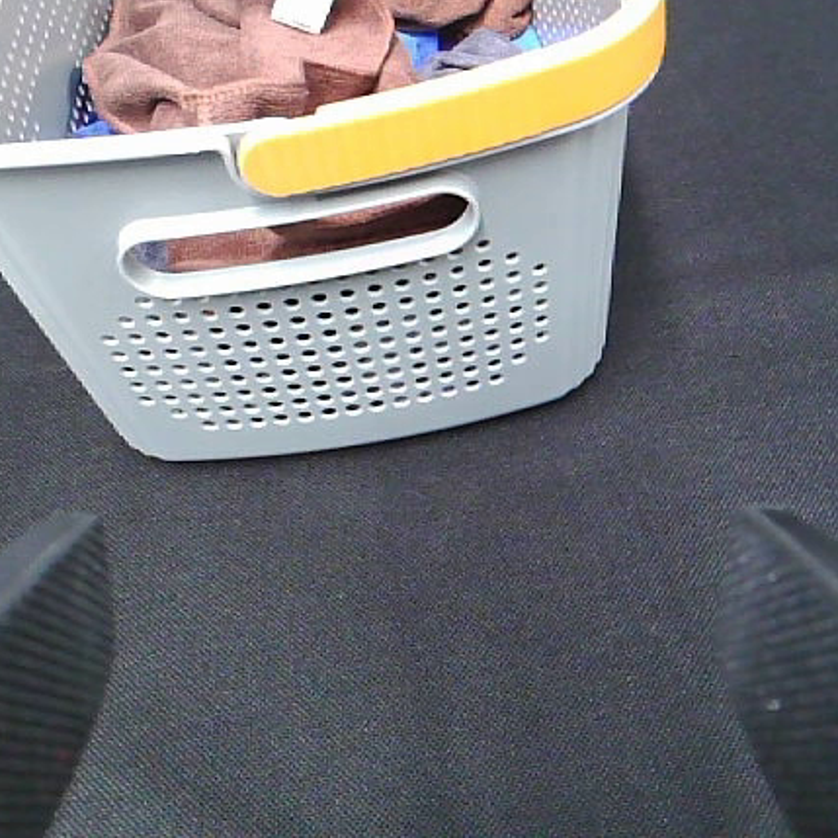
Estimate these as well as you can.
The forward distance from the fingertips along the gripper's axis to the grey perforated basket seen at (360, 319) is 23.8 centimeters.
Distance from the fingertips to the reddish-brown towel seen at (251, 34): 41.5 centimeters.
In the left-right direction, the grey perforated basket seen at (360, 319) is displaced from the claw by 1.6 centimeters left.
